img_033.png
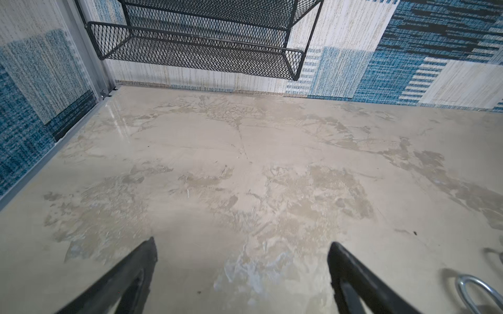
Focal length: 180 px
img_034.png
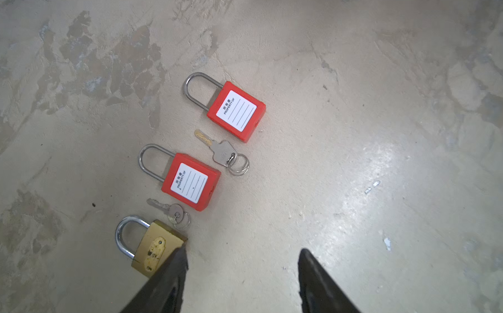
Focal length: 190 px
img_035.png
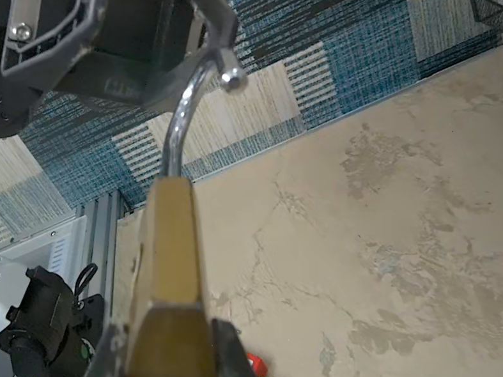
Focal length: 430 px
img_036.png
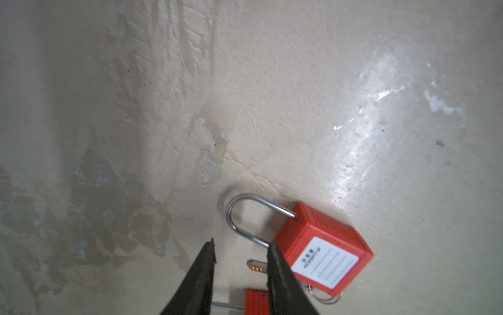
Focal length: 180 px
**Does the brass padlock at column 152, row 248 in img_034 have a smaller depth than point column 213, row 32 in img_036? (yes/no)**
no

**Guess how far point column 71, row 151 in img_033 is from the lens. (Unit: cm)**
24.6 cm

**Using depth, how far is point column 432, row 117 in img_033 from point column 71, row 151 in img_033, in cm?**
74.3 cm

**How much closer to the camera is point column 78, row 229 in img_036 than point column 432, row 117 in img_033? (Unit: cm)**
29.9 cm

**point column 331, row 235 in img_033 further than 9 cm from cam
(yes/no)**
yes

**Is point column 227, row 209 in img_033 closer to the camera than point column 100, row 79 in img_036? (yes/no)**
no

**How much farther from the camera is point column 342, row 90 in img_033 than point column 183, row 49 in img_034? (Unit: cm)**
27.2 cm

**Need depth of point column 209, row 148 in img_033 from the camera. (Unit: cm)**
27.8 cm

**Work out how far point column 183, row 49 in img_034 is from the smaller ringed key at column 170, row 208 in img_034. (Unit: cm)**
16.6 cm

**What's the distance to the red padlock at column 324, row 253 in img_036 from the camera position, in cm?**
10.5 cm

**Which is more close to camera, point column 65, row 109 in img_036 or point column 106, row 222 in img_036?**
point column 65, row 109 in img_036

